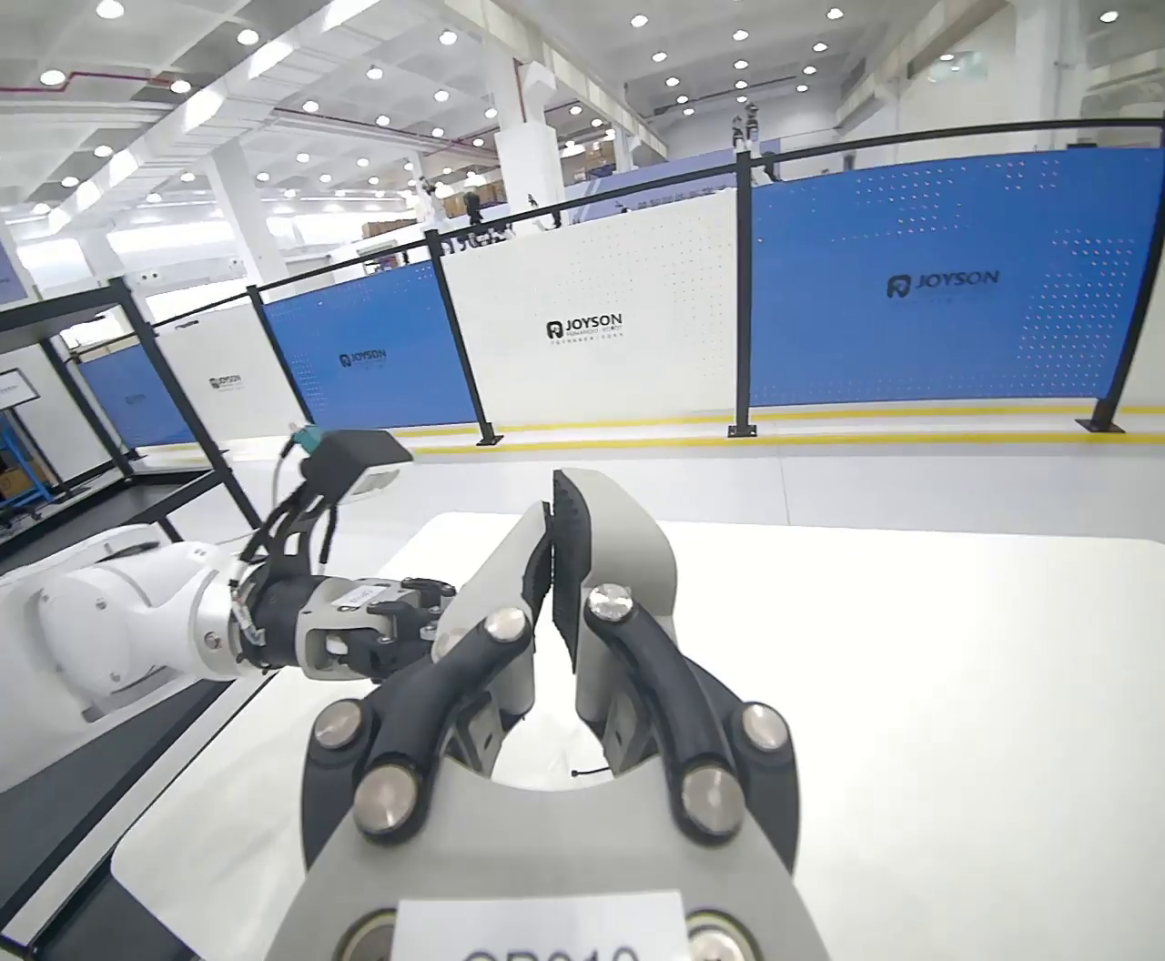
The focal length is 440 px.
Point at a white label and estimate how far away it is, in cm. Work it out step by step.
Pixel: (544, 924)
Endpoints: (396, 925), (684, 925)
Size in the image = 684 - 396 = 288 px
Actual size: about 3.2 cm
Distance from the camera = focal length * actual size / size in the image = 440 * 3.2 / 288 = 4.9 cm
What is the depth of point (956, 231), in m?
1.532
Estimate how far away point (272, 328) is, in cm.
232.7
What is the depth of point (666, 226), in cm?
168.3
